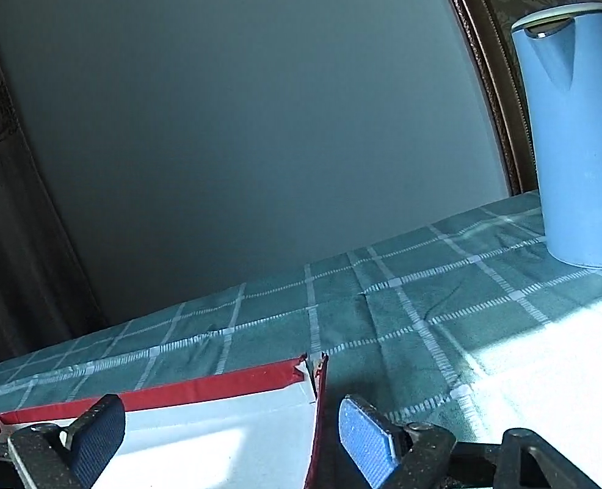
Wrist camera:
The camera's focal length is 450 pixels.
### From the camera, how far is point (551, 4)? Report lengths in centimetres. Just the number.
75.5

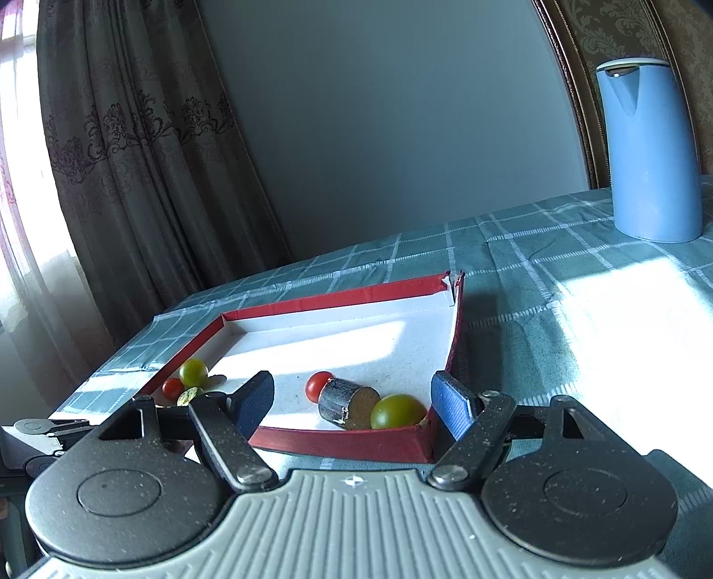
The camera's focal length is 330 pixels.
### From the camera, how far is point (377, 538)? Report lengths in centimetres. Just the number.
4.2

